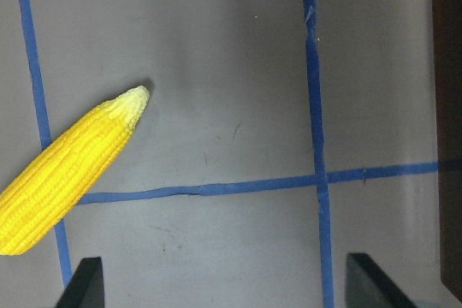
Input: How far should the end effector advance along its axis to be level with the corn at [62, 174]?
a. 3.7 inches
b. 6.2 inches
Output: b
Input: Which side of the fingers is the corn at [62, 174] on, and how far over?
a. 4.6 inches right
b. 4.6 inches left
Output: b
